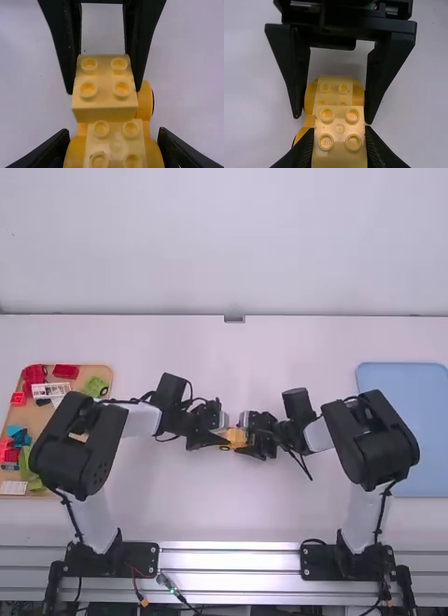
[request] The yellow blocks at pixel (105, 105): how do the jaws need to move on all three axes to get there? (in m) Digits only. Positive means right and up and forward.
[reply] [-0.004, 0.036, -0.015]
